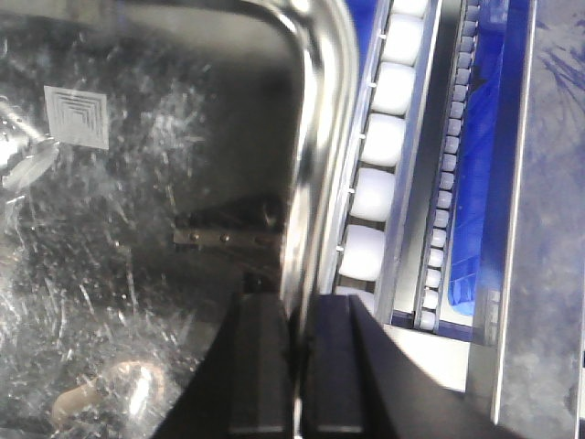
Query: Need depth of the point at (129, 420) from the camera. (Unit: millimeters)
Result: 209
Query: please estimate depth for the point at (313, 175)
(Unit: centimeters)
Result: 12.9
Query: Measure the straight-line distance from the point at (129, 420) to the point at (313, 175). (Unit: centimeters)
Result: 15.6
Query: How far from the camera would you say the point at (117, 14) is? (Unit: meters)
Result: 0.157
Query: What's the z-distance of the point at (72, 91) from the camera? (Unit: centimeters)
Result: 17.8
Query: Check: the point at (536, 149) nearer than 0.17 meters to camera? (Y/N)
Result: N
